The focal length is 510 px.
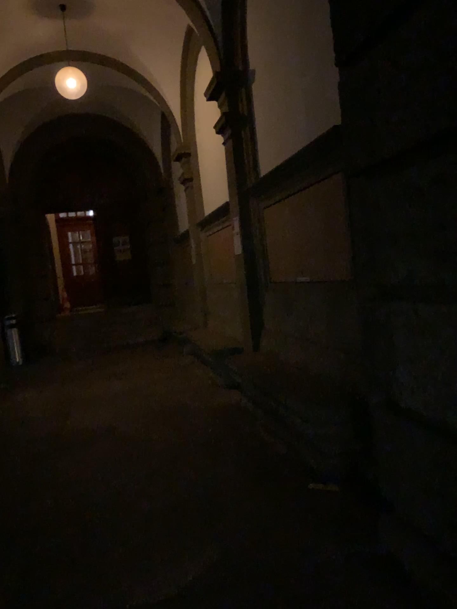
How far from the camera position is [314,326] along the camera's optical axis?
13.9ft

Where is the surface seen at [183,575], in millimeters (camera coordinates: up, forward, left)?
(-1310, 2398, 208)

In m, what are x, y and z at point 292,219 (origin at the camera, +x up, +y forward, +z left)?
(0.69, 4.46, -0.57)

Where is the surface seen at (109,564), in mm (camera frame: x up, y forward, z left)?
(-1339, 2561, 594)

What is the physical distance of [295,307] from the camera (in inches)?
179

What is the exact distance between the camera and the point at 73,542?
9.22ft

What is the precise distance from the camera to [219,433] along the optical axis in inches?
175

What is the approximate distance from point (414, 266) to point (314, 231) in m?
2.16

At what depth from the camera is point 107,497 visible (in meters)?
3.36

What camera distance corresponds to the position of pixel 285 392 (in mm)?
4168

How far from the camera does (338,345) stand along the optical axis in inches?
147

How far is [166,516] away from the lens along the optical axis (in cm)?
300

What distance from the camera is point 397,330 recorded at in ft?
6.98

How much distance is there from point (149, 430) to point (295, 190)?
8.29 ft
